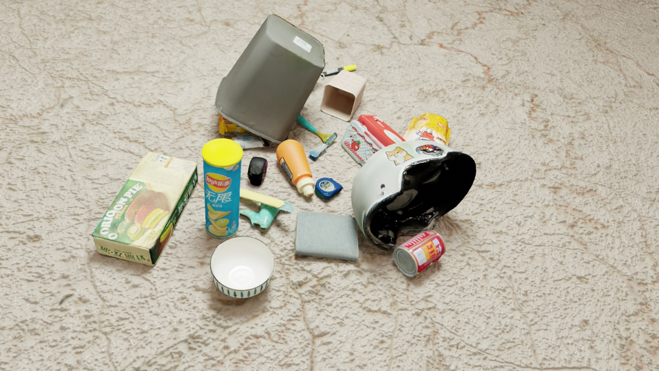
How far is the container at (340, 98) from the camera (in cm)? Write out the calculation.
Opposite edges: (352, 72), (333, 116)
Actual span across the line of sight ≈ 13.1 cm
Span in the image = √((352 − 333)² + (116 − 72)²) = 48 px
Focal length ≈ 470 px
Depth = focal length × actual span / span in the image = 470 × 13.1 / 48 = 128.3 cm
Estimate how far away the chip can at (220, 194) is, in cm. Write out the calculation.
Opposite edges: (222, 137), (222, 238)
Actual span across the line of sight ≈ 19.2 cm
Span in the image = 238 − 137 = 101 px
Depth = focal length × actual span / span in the image = 470 × 19.2 / 101 = 89.3 cm
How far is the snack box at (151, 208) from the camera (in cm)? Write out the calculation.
Opposite edges: (175, 157), (118, 258)
Actual span across the line of sight ≈ 23.1 cm
Span in the image = √((175 − 118)² + (258 − 157)²) = 116 px
Depth = focal length × actual span / span in the image = 470 × 23.1 / 116 = 93.6 cm
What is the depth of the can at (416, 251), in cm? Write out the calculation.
Opposite edges: (397, 267), (441, 237)
Actual span across the line of sight ≈ 11.0 cm
Span in the image = √((441 − 397)² + (267 − 237)²) = 53 px
Depth = focal length × actual span / span in the image = 470 × 11.0 / 53 = 97.5 cm
